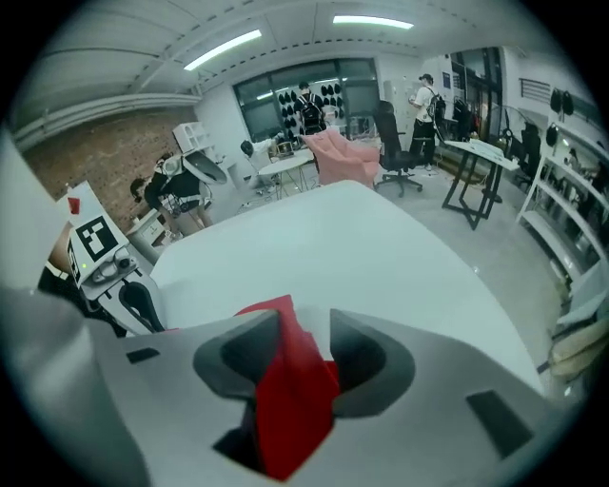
Let me know the depth of pixel [273, 217]. Report lengths in cm. Number only. Answer: 31.6
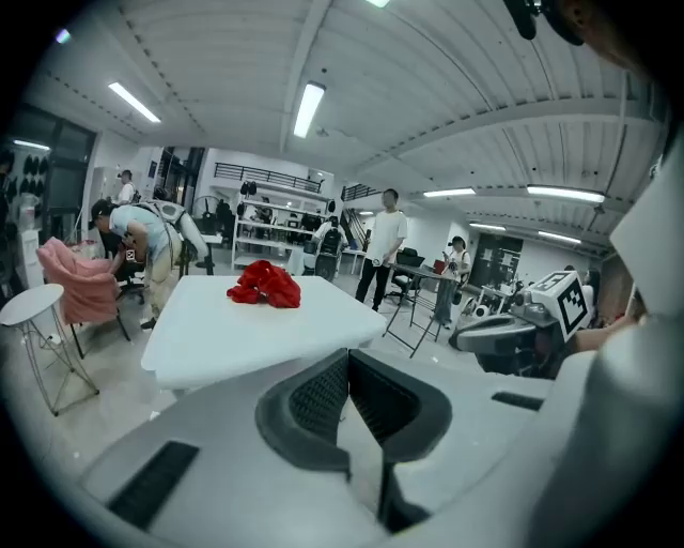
Let me know the depth of pixel [402, 282]. Report lengths in cm. Number only. Answer: 307.9
